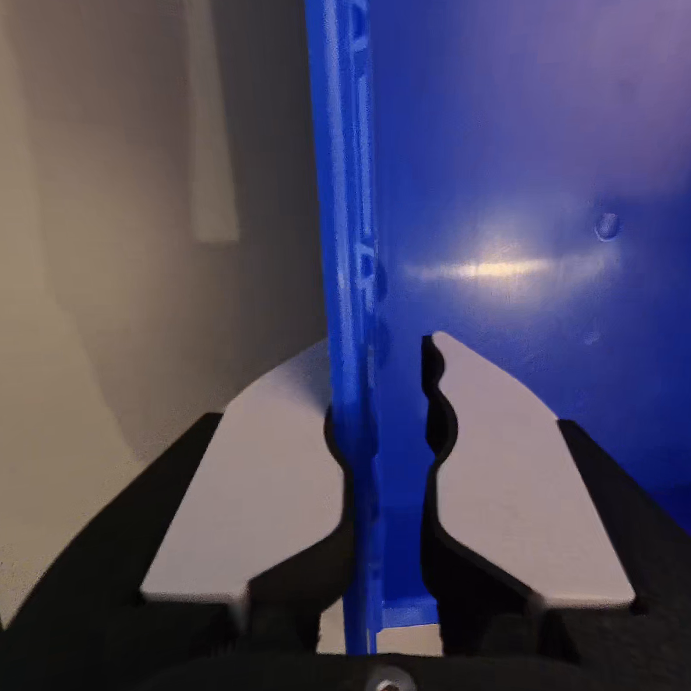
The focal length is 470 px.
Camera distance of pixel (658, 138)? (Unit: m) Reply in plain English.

The estimated depth of pixel (658, 138) from the camera is 0.168 metres.

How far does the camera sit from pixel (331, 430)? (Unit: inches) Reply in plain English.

In camera coordinates, pixel (331, 430) has a depth of 3.8 inches.

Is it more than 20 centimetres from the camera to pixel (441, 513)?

no

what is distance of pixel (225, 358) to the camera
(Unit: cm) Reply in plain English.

Relative to the camera, pixel (225, 358) sits at a depth of 19.7 centimetres.

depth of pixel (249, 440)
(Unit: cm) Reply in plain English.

In camera coordinates, pixel (249, 440) has a depth of 9.0 centimetres.

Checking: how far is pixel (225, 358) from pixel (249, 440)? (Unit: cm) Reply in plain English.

Taking depth into account, pixel (225, 358) and pixel (249, 440) are 11.2 centimetres apart.

